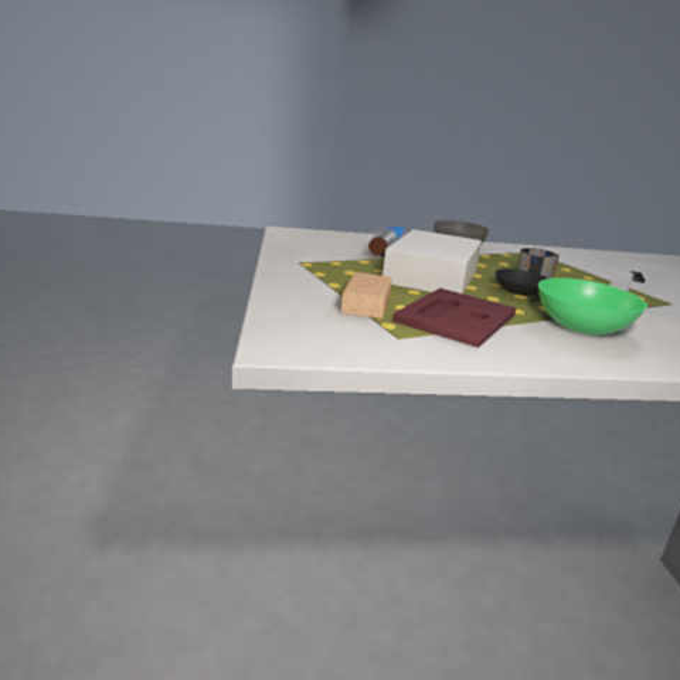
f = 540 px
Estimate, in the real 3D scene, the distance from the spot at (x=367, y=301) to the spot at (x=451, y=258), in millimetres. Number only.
174
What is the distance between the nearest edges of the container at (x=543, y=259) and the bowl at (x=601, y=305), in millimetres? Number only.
104
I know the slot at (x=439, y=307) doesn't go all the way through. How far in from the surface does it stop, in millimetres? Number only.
7
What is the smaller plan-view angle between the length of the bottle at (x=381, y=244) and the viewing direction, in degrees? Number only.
27
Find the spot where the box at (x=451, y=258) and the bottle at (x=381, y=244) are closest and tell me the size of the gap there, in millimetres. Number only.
17
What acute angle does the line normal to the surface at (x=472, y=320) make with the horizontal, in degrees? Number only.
85
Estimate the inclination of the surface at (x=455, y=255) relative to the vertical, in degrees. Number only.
88
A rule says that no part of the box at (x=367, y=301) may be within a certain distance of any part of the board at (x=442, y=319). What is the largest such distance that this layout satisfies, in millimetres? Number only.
14
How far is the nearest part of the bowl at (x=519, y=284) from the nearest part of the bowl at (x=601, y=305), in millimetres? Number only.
34
